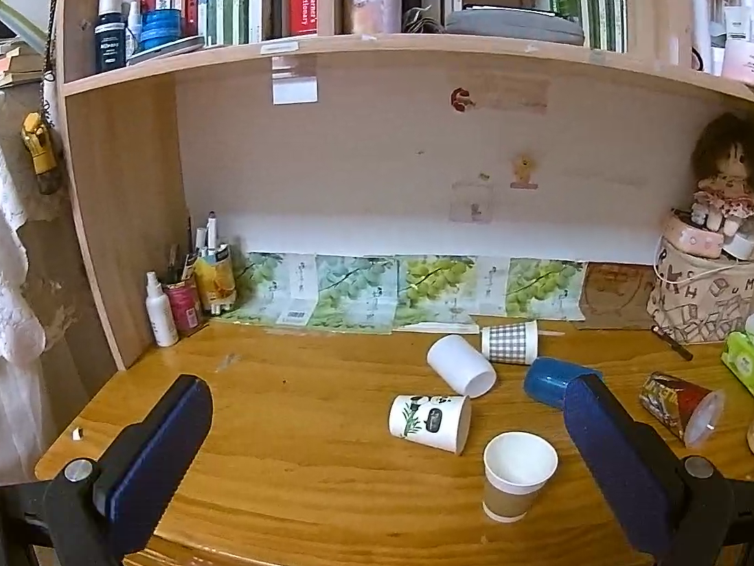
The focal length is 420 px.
need width of the plain white cup at (464,369)
[centimetres]
6.1

Taking depth into account, what's the distance between the white printed cup at (437,422) and the blue cup at (548,375)? [centimetres]
17.8

